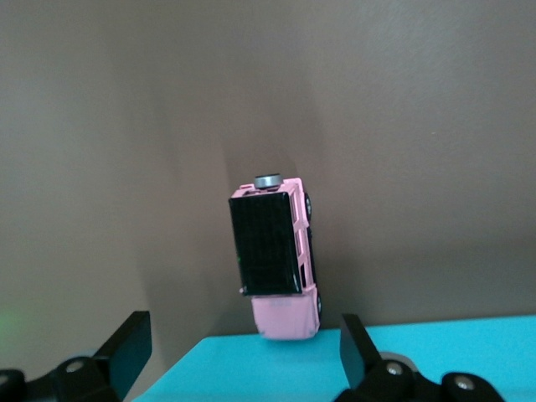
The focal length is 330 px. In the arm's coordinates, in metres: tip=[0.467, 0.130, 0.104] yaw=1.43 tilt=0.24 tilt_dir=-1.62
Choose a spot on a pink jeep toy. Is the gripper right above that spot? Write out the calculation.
Pink jeep toy: at (275, 260)
Where the gripper would land: (273, 279)
Gap right in the image ≈ 0.001 m
Gap up in the image ≈ 0.012 m
Image right, in the arm's axes = (cos(yaw), sin(yaw)) = (cos(1.43), sin(1.43)) = (0.140, 0.990)
Image up, in the arm's axes = (-sin(yaw), cos(yaw)) = (-0.990, 0.140)
Move = gap right × image right + gap up × image up = 0.001 × (0.140, 0.990) + 0.012 × (-0.990, 0.140) = (-0.012, 0.003) m
New position = tip + move = (0.467, 0.130) + (-0.012, 0.003) = (0.455, 0.133) m
Length of the move = √((-0.012)² + 0.003²) = 0.012 m
Lined up (within 0.02 m)? 0.012 < 0.02, so yes
